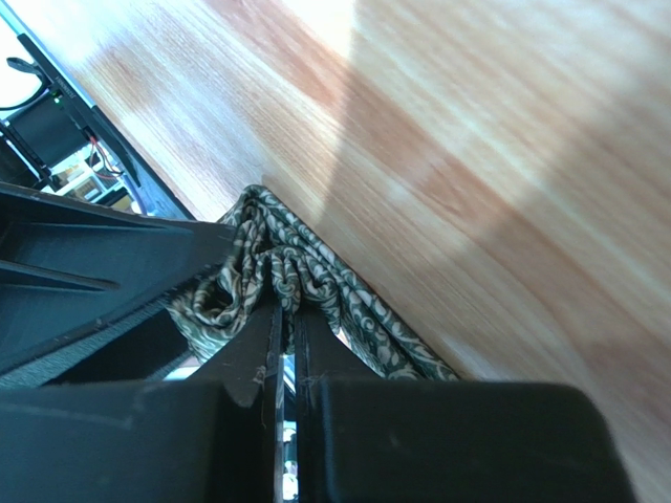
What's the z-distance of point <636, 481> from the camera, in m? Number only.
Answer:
0.079
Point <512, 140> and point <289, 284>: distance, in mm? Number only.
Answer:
82
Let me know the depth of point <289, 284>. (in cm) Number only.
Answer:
12.2
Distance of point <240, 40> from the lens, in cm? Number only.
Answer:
8.2
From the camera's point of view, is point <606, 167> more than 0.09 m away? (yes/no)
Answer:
no
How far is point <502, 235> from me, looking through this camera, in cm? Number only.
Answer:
6.2
